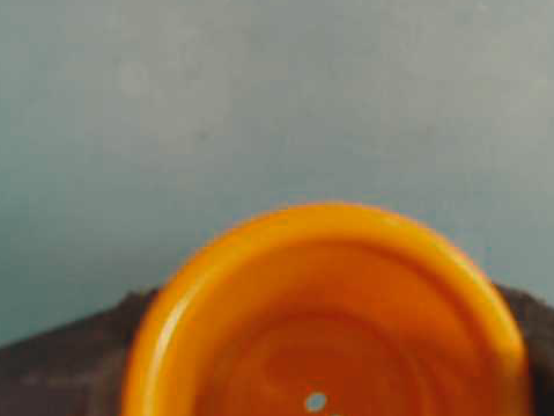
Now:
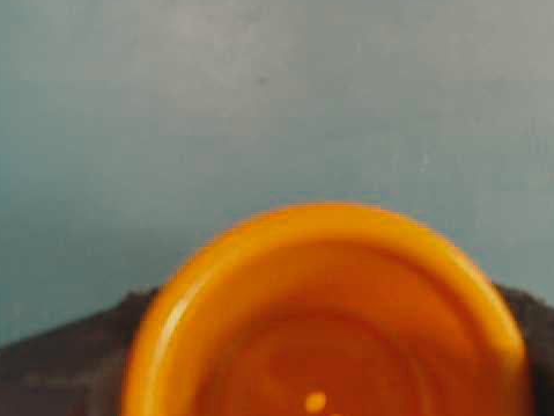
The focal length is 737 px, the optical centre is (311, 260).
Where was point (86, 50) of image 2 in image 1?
[34, 110]
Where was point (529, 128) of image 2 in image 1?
[456, 173]
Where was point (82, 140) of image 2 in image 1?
[31, 197]
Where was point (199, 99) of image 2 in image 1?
[143, 154]
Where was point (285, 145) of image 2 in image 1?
[224, 196]
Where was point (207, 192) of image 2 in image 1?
[151, 244]
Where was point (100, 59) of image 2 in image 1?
[48, 119]
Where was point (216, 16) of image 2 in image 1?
[159, 75]
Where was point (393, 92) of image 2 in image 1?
[327, 143]
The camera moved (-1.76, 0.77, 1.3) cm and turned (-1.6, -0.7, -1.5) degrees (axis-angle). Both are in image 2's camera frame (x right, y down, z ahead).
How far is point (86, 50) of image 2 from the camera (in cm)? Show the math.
Same point in image 1: (34, 110)
Lens distortion: small
Corrected for the turn = (34, 110) rotated by (1.6, 0.7, 1.5) degrees = (47, 82)
Parallax in x = 47 - 86 = -39 px
Pixels from centre = 47 - 311 = -264 px
Depth = (focal length * move right - pixels from centre * move ahead) / parallax = (737 * (-1.76) - (-264) * 1.3) / (-39) = (-1297.12 - (-343.2)) / (-39) = -953.92 / (-39) = 24.5 cm
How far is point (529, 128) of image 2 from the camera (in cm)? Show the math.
Same point in image 1: (456, 173)
Lens distortion: small
Corrected for the turn = (456, 173) rotated by (1.6, 0.7, 1.5) degrees = (468, 156)
Parallax in x = 468 - 529 = -61 px
Pixels from centre = 468 - 311 = 157 px
Depth = (focal length * move right - pixels from centre * move ahead) / parallax = (737 * (-1.76) - 157 * 1.3) / (-61) = (-1297.12 - 204.1) / (-61) = -1501.22 / (-61) = 24.6 cm
